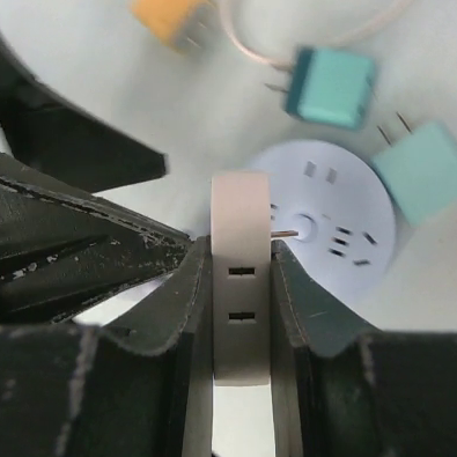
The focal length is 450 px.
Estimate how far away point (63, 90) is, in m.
0.37
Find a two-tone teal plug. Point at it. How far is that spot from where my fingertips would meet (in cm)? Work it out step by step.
Where the fingertips would meet: pixel (244, 248), depth ≈ 14.9 cm
Two-tone teal plug: pixel (426, 174), depth ≈ 23.6 cm
Forward = object depth - fingertip depth = 23.6 - 14.9 = 8.7 cm
Right of the fingertips ≈ 9.4 cm
Down from the fingertips ≈ -2.9 cm
Total distance = sqrt(forward^2 + right^2 + down^2) = sqrt(8.7^2 + 9.4^2 + (-2.9)^2) = 13.1 cm
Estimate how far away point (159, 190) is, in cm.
33.1
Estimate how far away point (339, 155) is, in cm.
25.3
